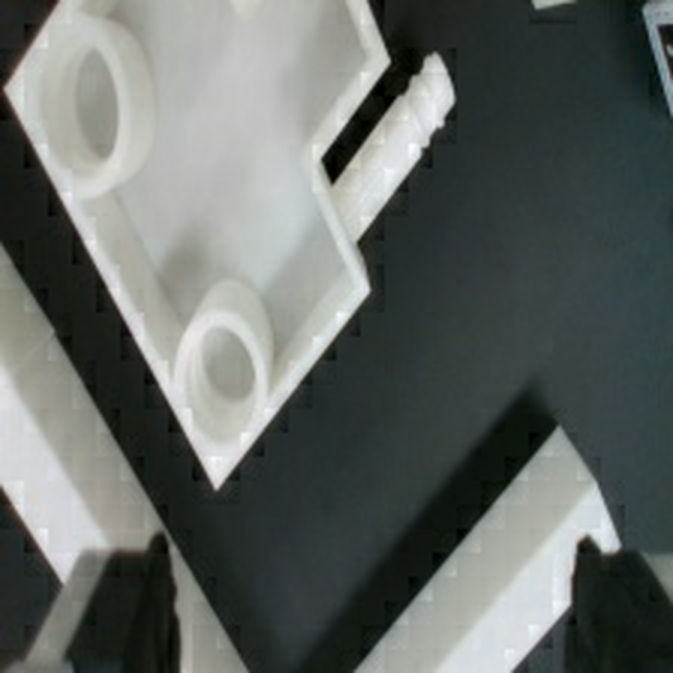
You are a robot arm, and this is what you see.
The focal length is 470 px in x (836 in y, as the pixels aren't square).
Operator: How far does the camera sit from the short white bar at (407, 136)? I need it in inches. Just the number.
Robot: 6.6
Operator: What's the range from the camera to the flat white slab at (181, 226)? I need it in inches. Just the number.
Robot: 7.3
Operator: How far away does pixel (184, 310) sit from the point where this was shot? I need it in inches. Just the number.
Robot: 7.6
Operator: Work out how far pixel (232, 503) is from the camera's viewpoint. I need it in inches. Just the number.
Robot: 8.2
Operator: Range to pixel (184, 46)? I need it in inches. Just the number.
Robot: 6.9
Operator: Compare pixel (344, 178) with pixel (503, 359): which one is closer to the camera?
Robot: pixel (344, 178)
